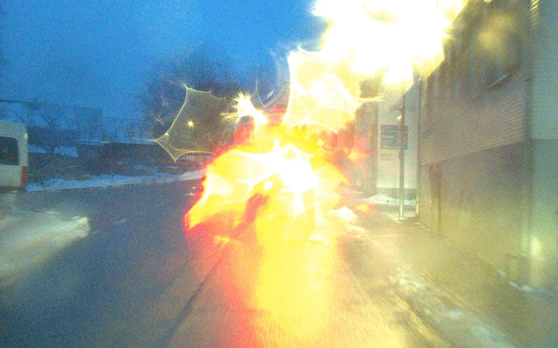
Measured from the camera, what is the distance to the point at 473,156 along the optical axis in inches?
408

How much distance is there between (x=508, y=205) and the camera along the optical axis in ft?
27.6

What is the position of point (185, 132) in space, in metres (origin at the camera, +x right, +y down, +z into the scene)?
(-10.93, -4.59, 68.91)

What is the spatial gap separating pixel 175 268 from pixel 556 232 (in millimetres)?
5605

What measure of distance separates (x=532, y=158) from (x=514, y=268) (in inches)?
55.9

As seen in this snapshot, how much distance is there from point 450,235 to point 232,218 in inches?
296

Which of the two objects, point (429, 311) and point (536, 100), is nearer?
point (429, 311)

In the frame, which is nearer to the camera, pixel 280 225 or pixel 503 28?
pixel 503 28

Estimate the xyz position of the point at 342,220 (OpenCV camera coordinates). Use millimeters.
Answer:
(1849, 1286, 16900)

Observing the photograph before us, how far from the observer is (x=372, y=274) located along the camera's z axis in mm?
8925

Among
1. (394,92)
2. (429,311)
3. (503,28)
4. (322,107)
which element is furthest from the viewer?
(322,107)

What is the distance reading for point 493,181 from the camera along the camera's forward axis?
9.24 meters

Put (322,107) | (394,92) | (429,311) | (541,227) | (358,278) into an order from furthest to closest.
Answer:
(322,107) → (394,92) → (358,278) → (541,227) → (429,311)

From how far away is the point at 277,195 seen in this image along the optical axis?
17438 millimetres

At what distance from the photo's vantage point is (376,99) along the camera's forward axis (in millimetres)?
26970

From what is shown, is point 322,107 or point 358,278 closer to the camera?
point 358,278

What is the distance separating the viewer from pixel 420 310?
6.77 metres

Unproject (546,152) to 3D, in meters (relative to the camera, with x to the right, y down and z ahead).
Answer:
(3.37, -0.25, 7.29)

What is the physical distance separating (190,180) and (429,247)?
3310cm

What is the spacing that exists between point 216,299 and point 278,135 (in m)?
47.9

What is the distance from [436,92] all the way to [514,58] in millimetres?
6132

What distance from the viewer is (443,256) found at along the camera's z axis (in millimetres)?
9869

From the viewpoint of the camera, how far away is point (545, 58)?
7323 mm
